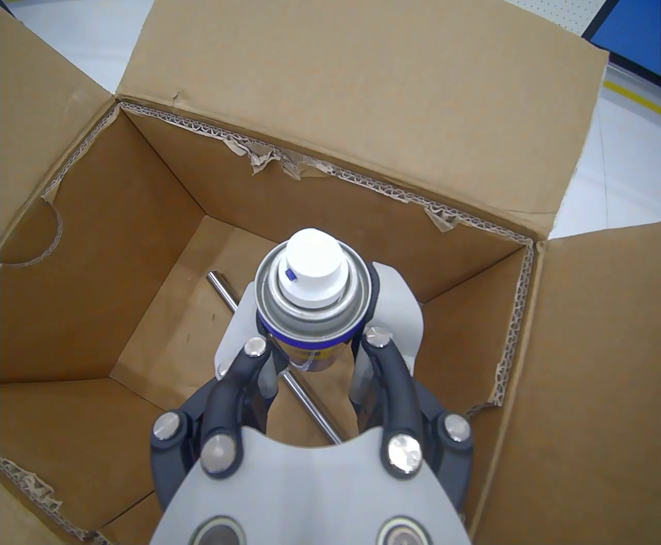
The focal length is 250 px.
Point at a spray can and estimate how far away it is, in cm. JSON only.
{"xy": [313, 286], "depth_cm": 7.5}
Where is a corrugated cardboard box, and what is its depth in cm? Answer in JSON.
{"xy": [427, 133], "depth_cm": 13.7}
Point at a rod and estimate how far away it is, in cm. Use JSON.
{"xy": [219, 283], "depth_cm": 27.4}
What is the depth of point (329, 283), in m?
0.08
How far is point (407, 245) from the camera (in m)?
0.19
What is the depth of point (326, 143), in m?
0.14
